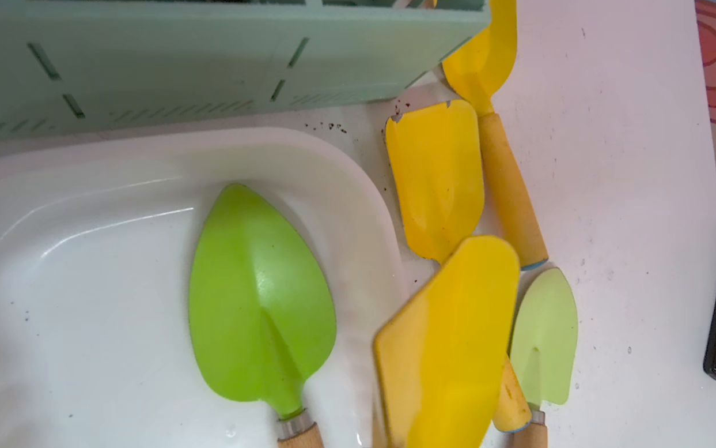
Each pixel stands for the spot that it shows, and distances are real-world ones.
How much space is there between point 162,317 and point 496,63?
0.264 m

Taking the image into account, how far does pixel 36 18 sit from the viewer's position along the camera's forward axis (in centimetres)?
10.8

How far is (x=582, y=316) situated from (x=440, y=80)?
218 millimetres

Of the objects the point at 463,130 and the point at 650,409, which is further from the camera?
the point at 650,409

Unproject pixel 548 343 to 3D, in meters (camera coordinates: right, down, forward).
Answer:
(0.150, 0.089, 0.289)

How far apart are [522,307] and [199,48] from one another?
25.6cm

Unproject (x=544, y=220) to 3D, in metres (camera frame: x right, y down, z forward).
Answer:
(0.151, -0.002, 0.306)

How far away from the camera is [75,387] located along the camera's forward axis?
0.559 feet

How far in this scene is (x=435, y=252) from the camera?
25.6 cm

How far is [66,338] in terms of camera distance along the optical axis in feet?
0.562

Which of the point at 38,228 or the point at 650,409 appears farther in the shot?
the point at 650,409

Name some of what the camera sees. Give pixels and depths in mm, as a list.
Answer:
- pale green shovel (545, 338): 288 mm
- mint-green file holder (122, 58): 135 mm
- chipped yellow shovel (436, 182): 257 mm

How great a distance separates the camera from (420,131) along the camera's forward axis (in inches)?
9.66

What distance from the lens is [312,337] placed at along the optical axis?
21.0 centimetres

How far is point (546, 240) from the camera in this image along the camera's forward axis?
306mm

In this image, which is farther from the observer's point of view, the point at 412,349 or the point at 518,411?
the point at 518,411

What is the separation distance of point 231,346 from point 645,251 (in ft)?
1.256

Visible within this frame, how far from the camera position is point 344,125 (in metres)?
0.241
